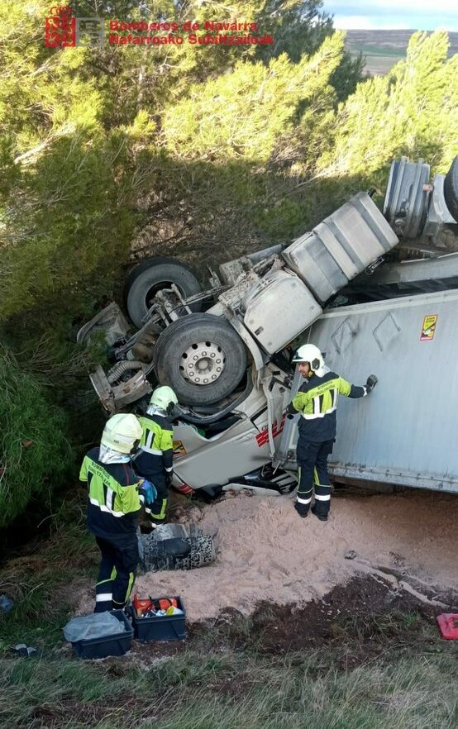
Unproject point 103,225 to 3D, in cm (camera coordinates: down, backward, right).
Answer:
(-130, -708, -117)

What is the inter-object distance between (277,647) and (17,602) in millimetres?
1948

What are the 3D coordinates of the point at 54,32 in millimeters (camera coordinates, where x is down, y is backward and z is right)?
(-2984, -6832, -1564)

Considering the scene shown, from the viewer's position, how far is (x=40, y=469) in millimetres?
6191

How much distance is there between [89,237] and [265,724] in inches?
172

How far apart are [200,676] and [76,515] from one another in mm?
3049

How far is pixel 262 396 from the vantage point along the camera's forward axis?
7.37m

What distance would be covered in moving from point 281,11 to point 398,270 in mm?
5274

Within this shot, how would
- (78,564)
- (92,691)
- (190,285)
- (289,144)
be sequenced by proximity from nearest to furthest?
1. (92,691)
2. (78,564)
3. (190,285)
4. (289,144)

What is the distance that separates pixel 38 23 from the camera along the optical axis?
6504 millimetres

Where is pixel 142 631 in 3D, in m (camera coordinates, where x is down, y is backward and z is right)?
(1.70, -4.84, -0.55)

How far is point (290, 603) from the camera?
5.58 meters

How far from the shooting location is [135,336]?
7.46 m

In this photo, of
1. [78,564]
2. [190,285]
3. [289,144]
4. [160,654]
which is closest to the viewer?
[160,654]

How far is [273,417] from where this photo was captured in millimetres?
7387

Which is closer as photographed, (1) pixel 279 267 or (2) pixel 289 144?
(1) pixel 279 267

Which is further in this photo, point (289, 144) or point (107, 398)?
point (289, 144)

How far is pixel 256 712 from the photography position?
3.71 meters

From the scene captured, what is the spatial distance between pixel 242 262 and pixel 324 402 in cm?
171

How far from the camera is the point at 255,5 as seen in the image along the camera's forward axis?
29.3ft

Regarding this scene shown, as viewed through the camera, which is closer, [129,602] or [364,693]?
[364,693]

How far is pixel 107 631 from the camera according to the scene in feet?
15.1

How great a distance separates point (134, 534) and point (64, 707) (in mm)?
1354
